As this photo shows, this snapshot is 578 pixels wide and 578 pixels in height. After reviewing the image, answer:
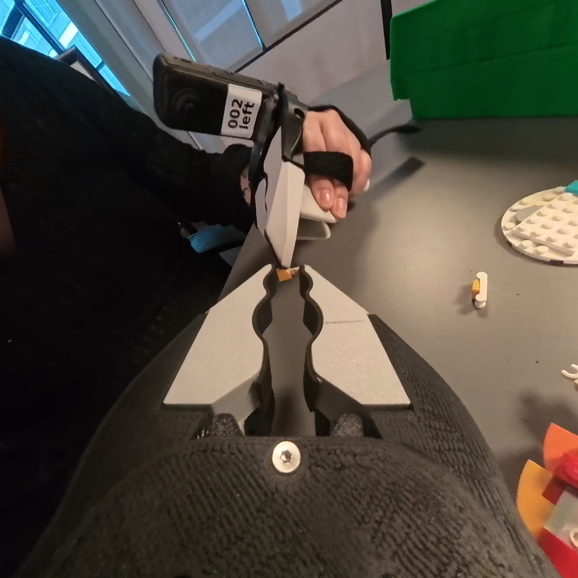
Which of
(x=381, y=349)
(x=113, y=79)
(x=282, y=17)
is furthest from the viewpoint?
(x=113, y=79)

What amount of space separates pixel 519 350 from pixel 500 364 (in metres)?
0.012

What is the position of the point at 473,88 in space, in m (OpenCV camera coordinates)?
(0.177, -0.191, 0.232)

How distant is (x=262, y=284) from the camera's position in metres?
0.113

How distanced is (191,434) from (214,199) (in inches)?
14.74

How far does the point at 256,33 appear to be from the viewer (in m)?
2.188

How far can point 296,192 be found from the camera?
0.149 m

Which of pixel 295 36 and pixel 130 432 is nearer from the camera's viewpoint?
pixel 130 432

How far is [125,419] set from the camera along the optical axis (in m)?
0.061

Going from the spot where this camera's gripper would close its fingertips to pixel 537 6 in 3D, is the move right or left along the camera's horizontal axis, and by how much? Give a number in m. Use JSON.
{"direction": "right", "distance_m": 0.171}

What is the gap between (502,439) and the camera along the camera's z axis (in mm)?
106

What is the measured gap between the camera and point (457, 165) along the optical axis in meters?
0.223

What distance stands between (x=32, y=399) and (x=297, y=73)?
9.828ft

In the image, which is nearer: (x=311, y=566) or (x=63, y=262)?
(x=311, y=566)

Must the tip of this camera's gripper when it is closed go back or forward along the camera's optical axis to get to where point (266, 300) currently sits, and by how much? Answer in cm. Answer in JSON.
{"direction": "back", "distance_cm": 4.8}

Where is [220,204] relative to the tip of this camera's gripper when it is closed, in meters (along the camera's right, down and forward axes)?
(-0.106, -0.117, 0.223)

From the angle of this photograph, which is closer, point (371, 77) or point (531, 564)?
point (531, 564)

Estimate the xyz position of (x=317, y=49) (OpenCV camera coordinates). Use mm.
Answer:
(250, -2101, 2130)

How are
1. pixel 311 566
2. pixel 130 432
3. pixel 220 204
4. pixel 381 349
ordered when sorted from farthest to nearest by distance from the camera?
pixel 220 204, pixel 381 349, pixel 130 432, pixel 311 566

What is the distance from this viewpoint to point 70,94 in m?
0.274

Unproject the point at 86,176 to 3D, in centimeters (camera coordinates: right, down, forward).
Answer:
(-22.0, -12.2, 26.4)

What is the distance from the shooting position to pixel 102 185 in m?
0.275

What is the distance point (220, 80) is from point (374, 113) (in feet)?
0.932

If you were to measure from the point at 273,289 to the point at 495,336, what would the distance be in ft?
0.400

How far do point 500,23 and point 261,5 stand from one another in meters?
2.899

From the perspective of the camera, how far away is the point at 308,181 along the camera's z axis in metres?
0.176

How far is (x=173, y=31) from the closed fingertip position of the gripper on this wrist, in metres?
3.408
